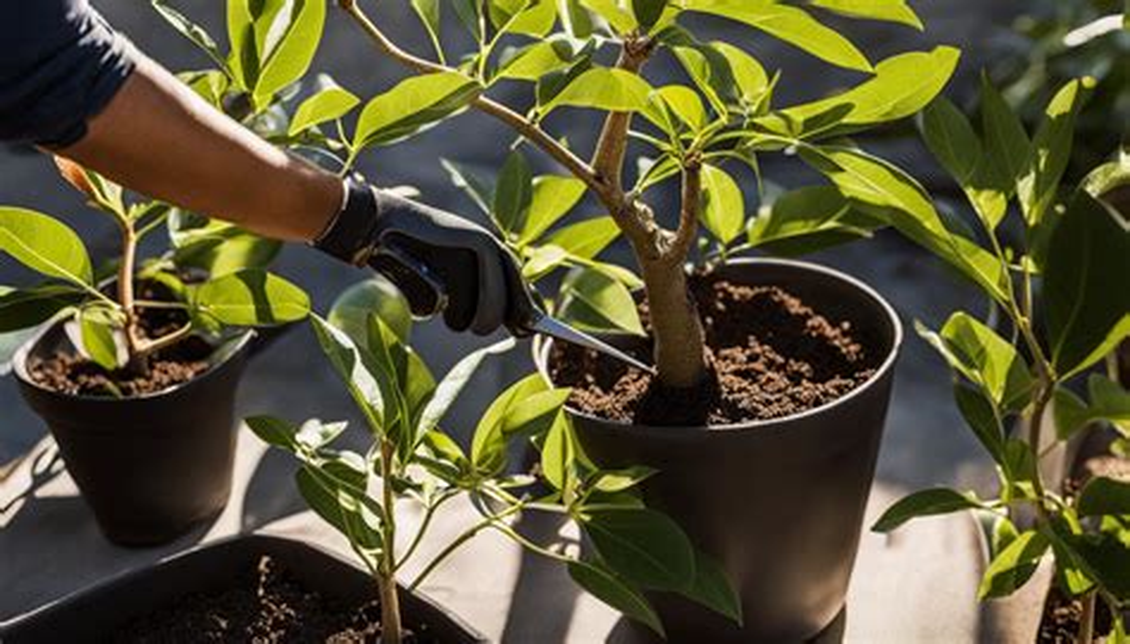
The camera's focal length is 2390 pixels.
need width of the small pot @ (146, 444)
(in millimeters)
It measures about 187 mm.

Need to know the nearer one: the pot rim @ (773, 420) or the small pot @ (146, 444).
The pot rim is in front.

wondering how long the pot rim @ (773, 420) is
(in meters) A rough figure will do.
About 0.26 m.

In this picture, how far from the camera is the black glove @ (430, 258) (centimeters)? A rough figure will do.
173 cm.

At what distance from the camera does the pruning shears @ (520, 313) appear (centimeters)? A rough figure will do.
About 174 cm.

